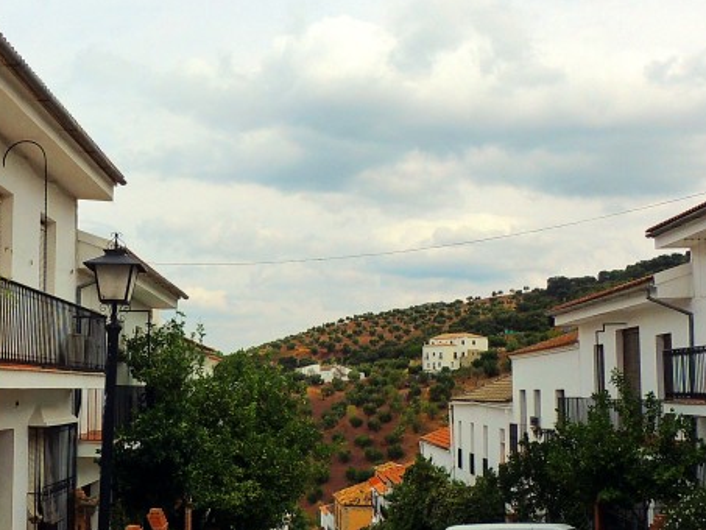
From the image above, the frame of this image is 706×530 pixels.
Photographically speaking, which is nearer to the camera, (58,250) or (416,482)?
(58,250)

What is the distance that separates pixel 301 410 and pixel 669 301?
771 centimetres

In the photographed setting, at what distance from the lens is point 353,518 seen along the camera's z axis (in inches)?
3086

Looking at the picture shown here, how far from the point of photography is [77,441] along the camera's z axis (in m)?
19.5

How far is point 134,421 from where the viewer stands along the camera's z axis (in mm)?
22791

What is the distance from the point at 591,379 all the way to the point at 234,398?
11990mm

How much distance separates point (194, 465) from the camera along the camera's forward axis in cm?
2235

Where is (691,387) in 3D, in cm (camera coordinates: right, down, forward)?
(598, 218, 2239)

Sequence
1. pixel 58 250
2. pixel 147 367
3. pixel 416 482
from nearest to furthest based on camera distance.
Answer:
1. pixel 58 250
2. pixel 147 367
3. pixel 416 482

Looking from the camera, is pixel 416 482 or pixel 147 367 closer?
pixel 147 367

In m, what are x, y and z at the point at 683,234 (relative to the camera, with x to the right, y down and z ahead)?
(6.03, -0.56, 23.09)

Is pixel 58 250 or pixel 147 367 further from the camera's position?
pixel 147 367

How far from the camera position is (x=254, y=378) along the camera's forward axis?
79.0ft

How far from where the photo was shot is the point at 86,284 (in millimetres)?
23435

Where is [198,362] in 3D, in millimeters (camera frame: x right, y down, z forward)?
(-3170, 1998, 24712)

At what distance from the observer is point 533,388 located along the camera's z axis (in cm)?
3816

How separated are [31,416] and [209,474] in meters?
7.13

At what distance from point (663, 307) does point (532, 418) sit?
1258 cm

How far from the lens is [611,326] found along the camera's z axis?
3014 centimetres

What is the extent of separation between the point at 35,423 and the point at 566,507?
49.2 feet

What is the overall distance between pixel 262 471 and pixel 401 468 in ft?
146

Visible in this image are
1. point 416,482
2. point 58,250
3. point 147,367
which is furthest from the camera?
point 416,482

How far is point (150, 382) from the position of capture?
75.2 ft
